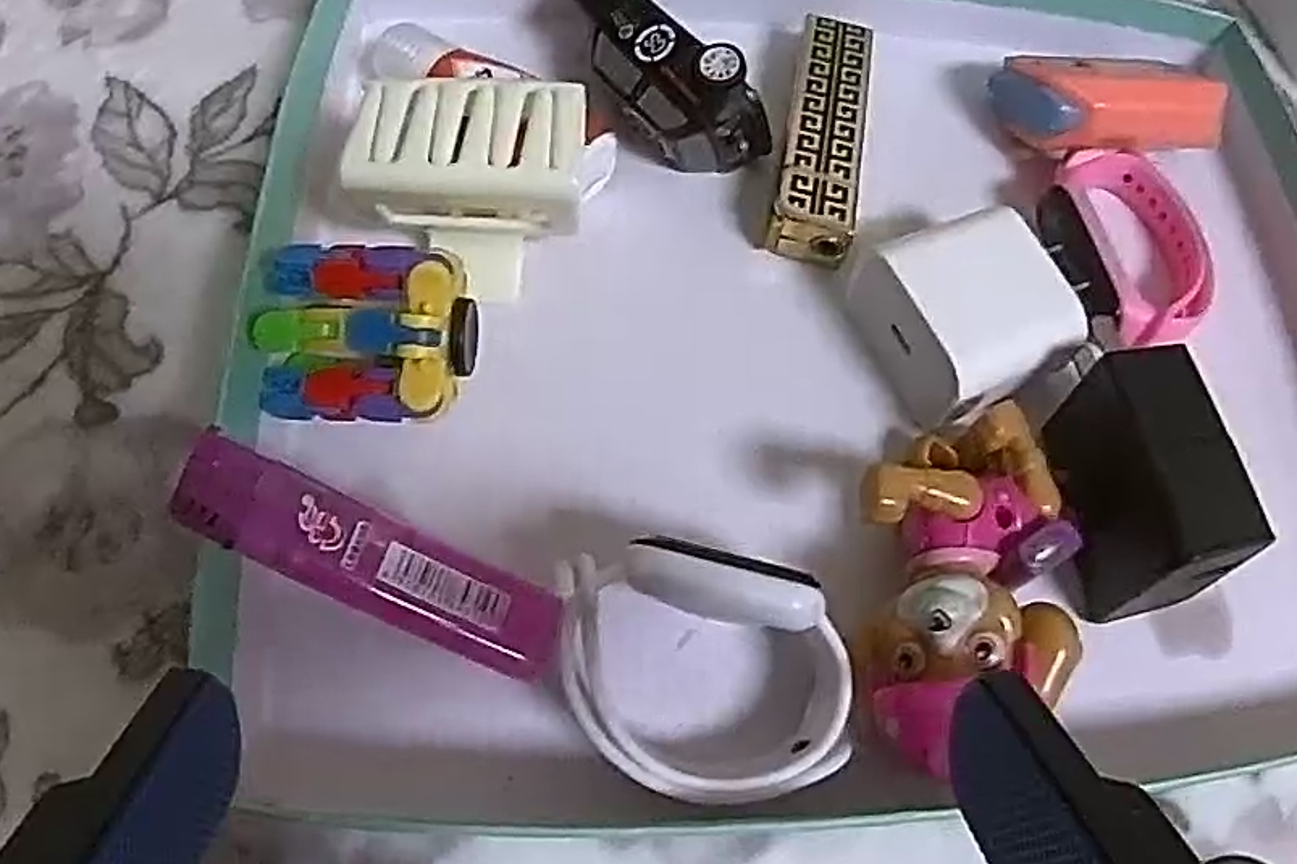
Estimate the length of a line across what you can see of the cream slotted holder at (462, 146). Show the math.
True size ≈ 5.2 cm
Opposite edges: (336, 162), (583, 198)
Apparent size = √((583 - 336)² + (198 - 162)²) = 250 px
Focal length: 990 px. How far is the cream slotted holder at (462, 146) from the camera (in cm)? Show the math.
Distance from the camera = focal length × true size / apparent size = 990 × 5.2 / 250 = 20.6 cm
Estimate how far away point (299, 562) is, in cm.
17.6
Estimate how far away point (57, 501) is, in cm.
21.2
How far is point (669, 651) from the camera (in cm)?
20.0
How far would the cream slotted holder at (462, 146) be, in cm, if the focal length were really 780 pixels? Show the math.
Distance from the camera = focal length × true size / apparent size = 780 × 5.2 / 250 = 16.2 cm
